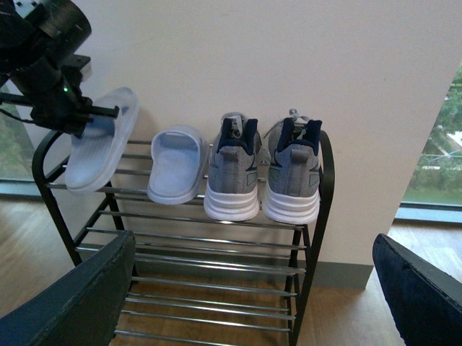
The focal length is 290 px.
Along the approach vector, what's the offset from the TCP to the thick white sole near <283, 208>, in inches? The thick white sole near <283, 208> is 9.6 inches ahead.
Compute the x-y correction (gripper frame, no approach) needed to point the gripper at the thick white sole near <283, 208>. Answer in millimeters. The sideways and vertical offset from the gripper's axis to the thick white sole near <283, 208> is 62 millimeters to the right and 166 millimeters down.
